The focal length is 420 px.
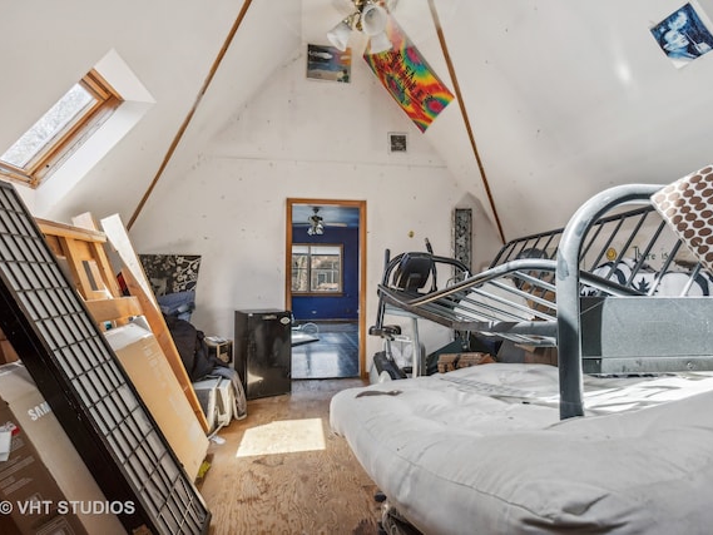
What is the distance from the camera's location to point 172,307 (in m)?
3.73

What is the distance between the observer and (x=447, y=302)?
53.3 inches

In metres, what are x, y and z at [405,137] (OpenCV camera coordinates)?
(0.55, -1.46, 4.69)

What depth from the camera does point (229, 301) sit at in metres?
4.31

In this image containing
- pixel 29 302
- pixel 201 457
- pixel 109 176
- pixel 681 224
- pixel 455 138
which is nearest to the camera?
pixel 681 224

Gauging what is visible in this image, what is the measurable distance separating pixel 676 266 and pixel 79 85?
4139mm

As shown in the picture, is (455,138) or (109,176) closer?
(109,176)

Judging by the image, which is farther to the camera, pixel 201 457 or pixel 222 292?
pixel 222 292

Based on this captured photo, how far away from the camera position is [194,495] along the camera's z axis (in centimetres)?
167

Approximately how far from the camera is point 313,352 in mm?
5927

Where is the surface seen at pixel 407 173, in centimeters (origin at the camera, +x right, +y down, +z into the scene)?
(58, -105, 469)

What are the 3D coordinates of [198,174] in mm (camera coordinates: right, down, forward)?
(-1616, -950, 4284)

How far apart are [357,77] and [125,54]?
278cm

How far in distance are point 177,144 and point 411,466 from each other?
3.67m

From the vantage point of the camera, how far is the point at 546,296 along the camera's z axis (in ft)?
11.4

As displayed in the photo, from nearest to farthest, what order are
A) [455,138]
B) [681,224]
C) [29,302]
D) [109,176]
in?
1. [681,224]
2. [29,302]
3. [109,176]
4. [455,138]

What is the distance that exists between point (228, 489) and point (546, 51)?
3.15 meters

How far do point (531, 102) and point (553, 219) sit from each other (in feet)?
4.03

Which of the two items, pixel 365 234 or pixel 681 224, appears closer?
pixel 681 224

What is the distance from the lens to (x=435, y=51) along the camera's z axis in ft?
11.5

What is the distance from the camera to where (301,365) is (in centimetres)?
505

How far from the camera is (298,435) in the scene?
109 inches

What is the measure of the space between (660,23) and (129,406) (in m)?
2.87
